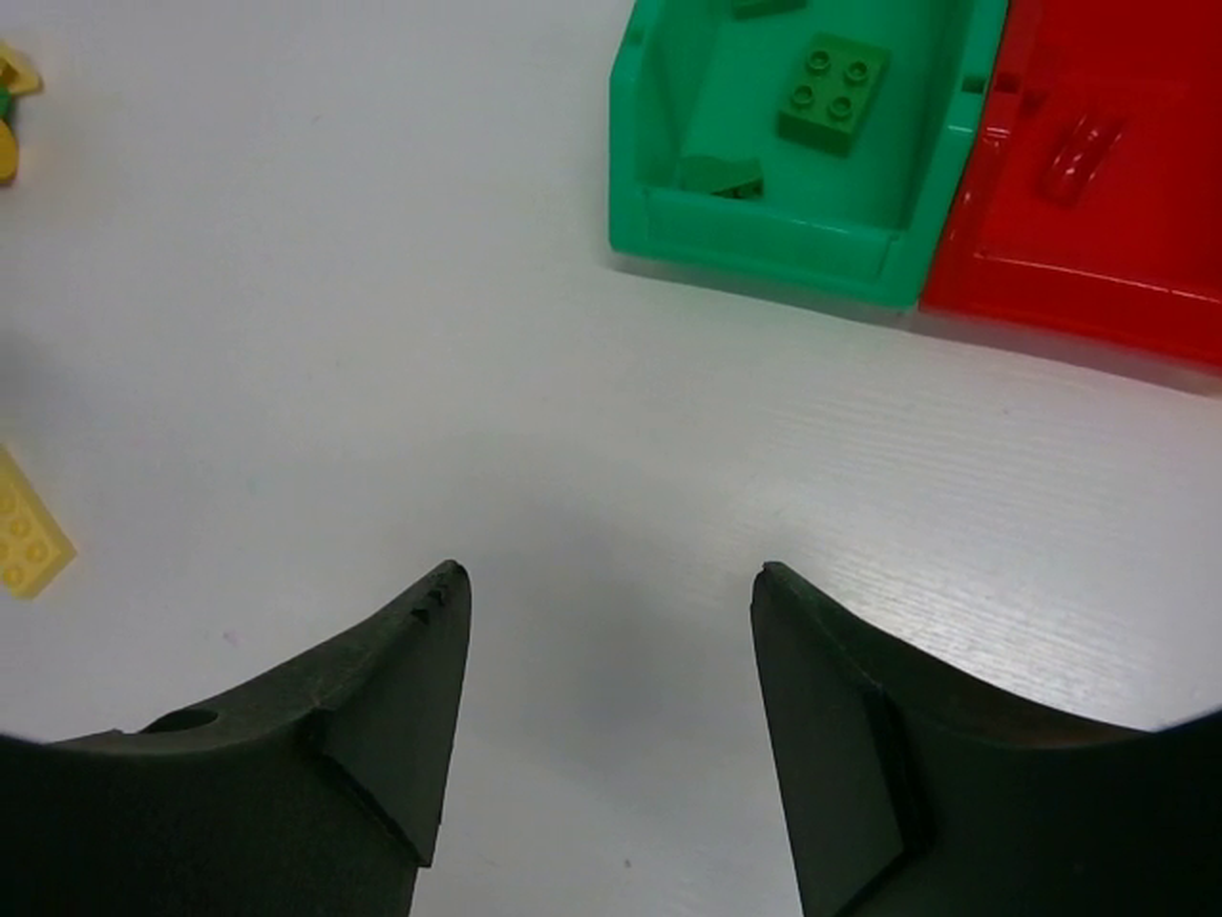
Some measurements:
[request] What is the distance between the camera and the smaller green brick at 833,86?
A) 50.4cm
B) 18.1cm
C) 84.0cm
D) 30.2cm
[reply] D
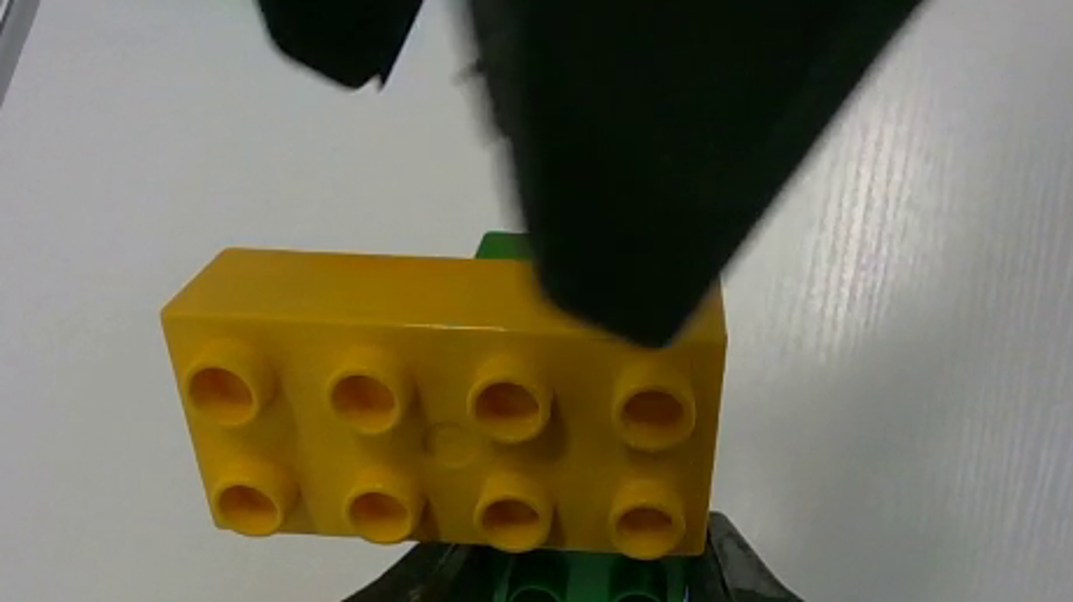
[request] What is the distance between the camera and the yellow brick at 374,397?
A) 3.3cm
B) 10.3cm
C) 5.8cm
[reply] B
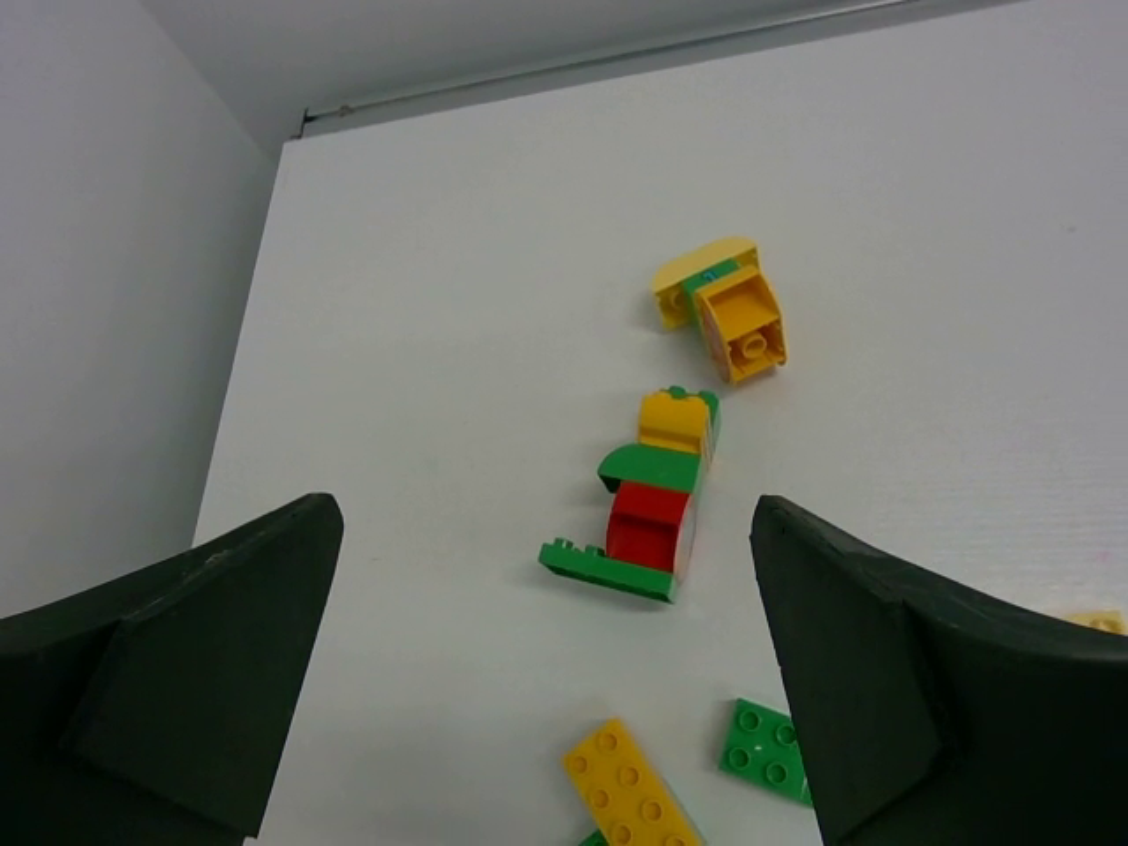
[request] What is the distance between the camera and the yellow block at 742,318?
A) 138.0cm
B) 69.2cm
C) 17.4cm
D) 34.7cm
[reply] D
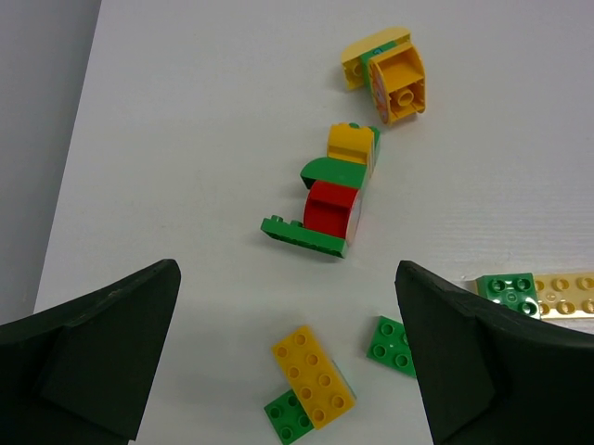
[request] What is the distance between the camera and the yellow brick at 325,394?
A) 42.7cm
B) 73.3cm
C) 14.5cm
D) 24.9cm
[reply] D
